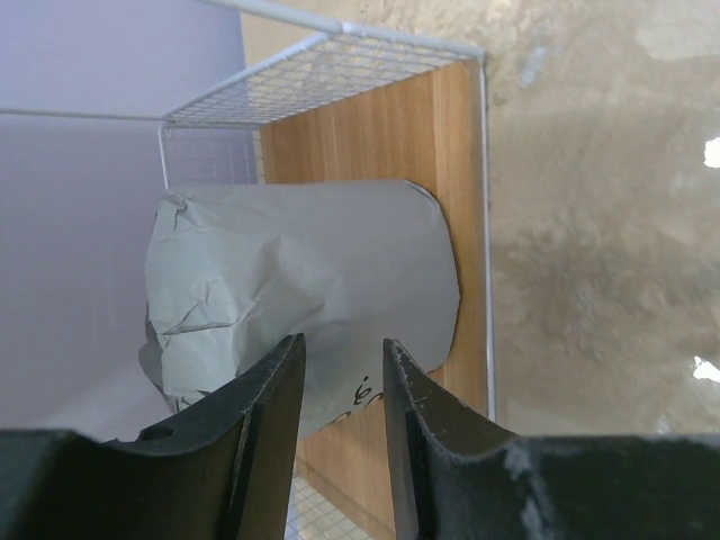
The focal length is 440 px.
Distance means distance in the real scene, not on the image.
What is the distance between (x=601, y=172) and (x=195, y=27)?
1.060ft

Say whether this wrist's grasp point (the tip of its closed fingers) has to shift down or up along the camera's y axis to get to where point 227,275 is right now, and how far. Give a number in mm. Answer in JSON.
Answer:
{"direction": "up", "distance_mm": 24}

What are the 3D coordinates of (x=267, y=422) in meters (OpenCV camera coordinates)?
(-0.020, 0.030, 0.088)

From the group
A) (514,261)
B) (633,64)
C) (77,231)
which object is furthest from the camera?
(77,231)

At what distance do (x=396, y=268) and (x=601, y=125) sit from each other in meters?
0.092

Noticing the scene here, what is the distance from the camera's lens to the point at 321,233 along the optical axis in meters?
0.159

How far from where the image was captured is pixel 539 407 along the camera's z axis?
0.653 feet

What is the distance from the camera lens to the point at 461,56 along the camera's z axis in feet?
0.600

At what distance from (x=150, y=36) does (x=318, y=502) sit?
40.2cm

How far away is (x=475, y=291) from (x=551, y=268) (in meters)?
0.037

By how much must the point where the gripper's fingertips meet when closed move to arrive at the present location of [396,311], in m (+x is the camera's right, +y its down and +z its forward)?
(0.020, -0.010, 0.024)

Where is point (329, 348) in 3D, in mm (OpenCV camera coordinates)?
(-13, 26, 152)

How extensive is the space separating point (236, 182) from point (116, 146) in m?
0.088

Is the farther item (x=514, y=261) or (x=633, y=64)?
(x=514, y=261)

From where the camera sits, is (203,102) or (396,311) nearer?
(396,311)

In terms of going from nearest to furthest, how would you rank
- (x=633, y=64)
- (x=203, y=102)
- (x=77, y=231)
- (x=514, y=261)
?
(x=633, y=64)
(x=514, y=261)
(x=203, y=102)
(x=77, y=231)

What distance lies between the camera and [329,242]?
15.9cm

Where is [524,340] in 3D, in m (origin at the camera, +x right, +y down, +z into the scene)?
(0.072, 0.030, 0.199)

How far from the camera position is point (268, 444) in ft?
0.294

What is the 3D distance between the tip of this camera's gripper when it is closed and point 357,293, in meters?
0.021

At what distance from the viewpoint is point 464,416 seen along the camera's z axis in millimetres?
82

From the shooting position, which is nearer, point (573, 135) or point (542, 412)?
point (573, 135)

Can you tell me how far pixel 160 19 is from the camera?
0.325 m

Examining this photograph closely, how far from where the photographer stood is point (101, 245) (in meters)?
0.325

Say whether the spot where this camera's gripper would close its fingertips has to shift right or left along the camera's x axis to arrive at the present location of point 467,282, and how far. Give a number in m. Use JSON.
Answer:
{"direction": "right", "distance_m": 0.055}

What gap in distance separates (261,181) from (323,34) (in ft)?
0.679

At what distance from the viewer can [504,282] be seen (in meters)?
0.202
